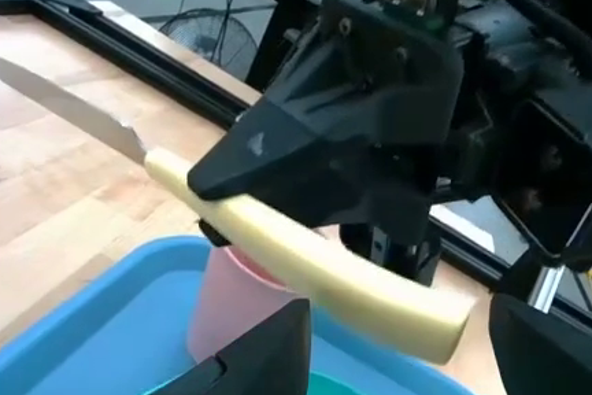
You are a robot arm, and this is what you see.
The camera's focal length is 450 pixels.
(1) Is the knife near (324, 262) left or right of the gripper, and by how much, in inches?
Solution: The lateral move that lines the hand up with the knife near (324, 262) is 0.7 inches to the left.
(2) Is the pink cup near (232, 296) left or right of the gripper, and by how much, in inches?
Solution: The lateral move that lines the hand up with the pink cup near (232, 296) is 3.3 inches to the left.
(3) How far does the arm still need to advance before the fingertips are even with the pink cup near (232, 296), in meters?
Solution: Depth-wise, along the approach, the pink cup near (232, 296) lies in front of the fingers by 0.135 meters.
